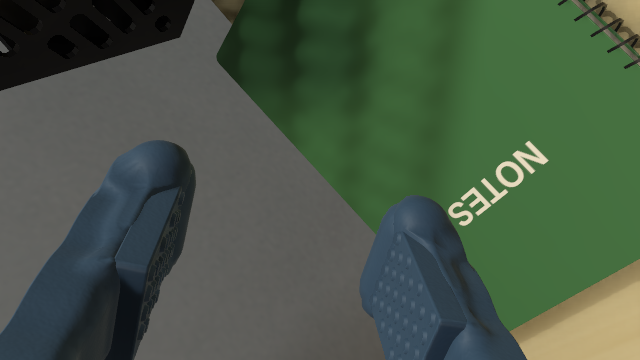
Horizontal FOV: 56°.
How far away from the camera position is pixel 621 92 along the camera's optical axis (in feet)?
0.727

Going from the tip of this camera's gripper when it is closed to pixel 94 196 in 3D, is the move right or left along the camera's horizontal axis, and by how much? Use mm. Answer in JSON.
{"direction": "left", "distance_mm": 32}

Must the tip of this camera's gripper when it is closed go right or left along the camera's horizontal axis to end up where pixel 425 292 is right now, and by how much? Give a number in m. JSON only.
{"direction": "right", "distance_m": 0.028}

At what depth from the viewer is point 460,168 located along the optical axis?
27.3 centimetres

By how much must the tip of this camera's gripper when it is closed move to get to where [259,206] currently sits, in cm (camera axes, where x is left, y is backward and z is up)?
(5.1, -45.1, -1.5)

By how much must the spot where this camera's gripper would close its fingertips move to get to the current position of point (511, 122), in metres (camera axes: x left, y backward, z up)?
(-0.088, -0.115, 0.035)

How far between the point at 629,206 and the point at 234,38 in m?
0.205

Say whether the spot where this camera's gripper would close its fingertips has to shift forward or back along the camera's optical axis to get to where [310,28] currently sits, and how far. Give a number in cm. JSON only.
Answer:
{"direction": "forward", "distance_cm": 15.4}

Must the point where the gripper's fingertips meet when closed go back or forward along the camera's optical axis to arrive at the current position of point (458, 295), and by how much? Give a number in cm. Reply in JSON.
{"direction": "back", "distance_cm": 2.4}

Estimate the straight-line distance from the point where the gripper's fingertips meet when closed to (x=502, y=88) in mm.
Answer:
148

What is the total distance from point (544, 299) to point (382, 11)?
14.9 cm

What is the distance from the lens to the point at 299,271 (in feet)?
1.870

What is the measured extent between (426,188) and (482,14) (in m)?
0.086

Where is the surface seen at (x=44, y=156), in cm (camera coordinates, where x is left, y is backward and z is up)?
(22.6, -49.3, 1.9)

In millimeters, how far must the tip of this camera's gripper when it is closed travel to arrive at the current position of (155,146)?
34

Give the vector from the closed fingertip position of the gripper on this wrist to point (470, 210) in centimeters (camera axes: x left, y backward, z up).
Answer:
(-7.8, -14.3, -0.3)

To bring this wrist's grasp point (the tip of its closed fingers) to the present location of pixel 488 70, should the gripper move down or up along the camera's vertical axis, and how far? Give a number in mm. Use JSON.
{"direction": "up", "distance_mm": 56}

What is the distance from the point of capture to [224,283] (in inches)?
20.46

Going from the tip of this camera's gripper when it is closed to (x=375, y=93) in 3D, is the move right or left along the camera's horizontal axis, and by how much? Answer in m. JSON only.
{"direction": "right", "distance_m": 0.035}

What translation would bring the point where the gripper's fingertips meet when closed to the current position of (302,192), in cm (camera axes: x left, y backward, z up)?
(1.0, -49.2, -0.2)
